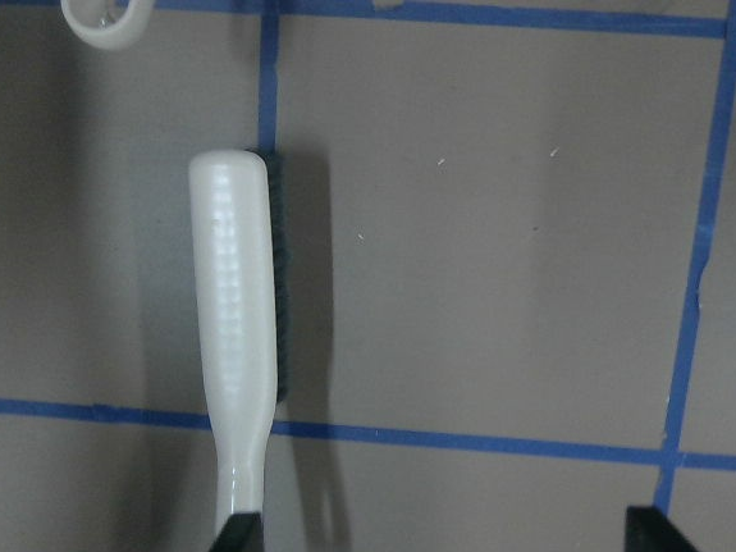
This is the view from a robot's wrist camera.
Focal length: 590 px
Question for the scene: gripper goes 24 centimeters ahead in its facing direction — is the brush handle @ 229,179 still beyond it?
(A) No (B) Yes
A
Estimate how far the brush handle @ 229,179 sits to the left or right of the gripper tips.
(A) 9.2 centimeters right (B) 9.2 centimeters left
B
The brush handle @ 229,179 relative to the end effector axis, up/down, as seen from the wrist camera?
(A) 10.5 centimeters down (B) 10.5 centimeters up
B
